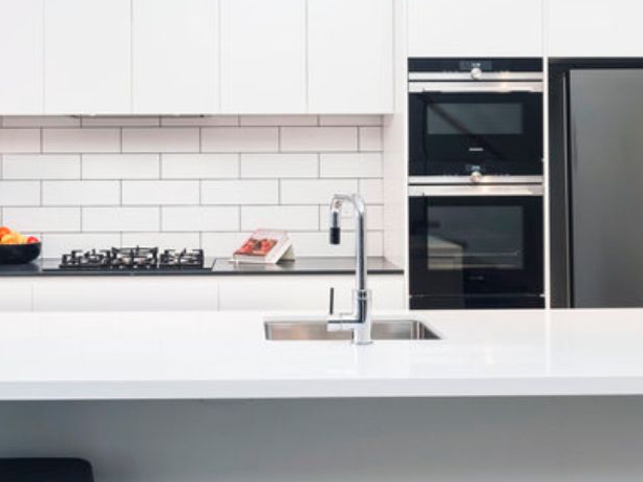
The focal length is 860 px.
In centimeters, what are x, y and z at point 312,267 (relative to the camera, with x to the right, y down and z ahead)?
(-4, 11, 373)

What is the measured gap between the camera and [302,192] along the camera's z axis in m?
4.22

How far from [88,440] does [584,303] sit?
2.36m

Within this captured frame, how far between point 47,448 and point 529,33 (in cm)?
266

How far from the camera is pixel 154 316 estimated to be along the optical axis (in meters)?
2.37

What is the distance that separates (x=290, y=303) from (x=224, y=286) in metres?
0.29

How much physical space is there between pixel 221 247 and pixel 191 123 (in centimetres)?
63

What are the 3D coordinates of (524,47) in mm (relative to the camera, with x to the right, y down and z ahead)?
(852, -815, 3687)

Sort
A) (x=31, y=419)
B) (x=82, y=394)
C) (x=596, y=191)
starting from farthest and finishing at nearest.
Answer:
(x=596, y=191), (x=31, y=419), (x=82, y=394)

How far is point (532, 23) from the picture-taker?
3.69m

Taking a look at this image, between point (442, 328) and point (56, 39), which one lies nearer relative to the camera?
point (442, 328)

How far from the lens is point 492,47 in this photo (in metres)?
3.67

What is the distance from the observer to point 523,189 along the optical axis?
372cm

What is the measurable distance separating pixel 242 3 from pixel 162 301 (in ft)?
4.44

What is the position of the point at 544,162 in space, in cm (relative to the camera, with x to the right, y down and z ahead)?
(94, -33, 372)

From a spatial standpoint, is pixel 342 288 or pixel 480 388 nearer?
pixel 480 388

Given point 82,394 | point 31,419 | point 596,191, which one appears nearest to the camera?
point 82,394

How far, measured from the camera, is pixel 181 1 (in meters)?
3.75

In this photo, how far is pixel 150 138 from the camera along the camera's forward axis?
4.14 metres

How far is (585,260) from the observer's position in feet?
12.0

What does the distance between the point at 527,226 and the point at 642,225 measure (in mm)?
457

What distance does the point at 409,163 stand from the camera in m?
3.67

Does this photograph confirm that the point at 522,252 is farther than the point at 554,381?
Yes
